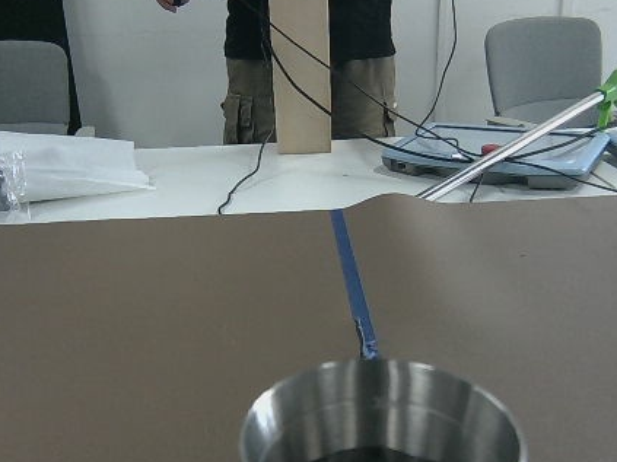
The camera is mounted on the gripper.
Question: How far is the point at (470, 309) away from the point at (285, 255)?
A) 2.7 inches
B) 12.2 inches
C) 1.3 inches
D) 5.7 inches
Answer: D) 5.7 inches

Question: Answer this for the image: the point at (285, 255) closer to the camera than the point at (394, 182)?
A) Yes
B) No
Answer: A) Yes

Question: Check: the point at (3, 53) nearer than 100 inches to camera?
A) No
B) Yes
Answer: B) Yes

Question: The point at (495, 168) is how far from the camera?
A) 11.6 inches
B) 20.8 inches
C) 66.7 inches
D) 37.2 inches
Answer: D) 37.2 inches

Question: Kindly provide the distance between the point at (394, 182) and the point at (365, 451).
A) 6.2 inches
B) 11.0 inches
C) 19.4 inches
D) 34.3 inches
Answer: D) 34.3 inches

